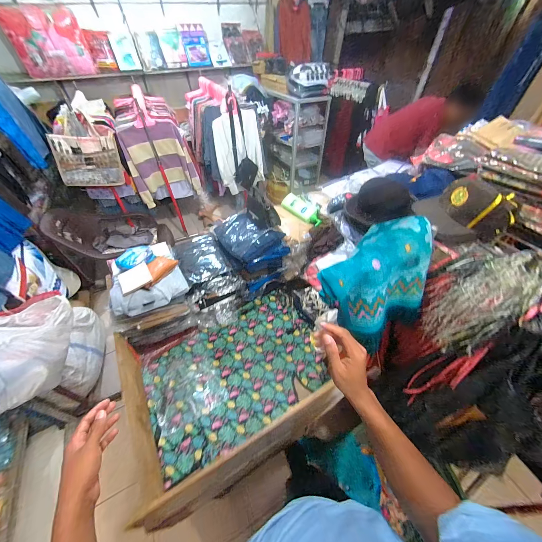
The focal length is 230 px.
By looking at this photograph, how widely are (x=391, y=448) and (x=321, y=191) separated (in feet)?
3.76

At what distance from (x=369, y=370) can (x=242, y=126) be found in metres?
2.08

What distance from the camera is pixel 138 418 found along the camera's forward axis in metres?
0.74

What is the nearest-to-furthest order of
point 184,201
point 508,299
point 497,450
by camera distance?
point 508,299 → point 497,450 → point 184,201

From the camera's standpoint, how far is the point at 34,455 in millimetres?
1092

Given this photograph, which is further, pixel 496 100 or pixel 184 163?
pixel 184 163

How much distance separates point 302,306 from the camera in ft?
3.31

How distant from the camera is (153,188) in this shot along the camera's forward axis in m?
1.99

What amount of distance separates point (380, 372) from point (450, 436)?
275 mm

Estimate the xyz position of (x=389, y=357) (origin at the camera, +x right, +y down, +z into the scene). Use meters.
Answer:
(0.473, 0.345, 0.933)

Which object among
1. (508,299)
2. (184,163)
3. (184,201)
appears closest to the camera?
(508,299)

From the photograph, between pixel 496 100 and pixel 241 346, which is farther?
pixel 496 100

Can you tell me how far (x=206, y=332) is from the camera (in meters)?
1.05

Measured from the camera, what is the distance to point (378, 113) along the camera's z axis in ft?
7.35

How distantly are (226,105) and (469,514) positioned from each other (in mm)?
2401

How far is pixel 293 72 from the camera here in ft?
7.21

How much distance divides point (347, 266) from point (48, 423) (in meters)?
1.60

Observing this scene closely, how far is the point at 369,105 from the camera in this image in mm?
2272

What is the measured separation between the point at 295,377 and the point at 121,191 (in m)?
1.99

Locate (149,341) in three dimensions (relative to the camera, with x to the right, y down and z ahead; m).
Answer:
(-0.498, 0.289, 0.953)

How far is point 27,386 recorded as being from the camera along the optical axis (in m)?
0.88

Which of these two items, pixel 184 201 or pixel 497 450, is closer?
pixel 497 450

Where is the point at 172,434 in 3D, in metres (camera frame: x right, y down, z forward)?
(-0.331, 0.547, 0.782)
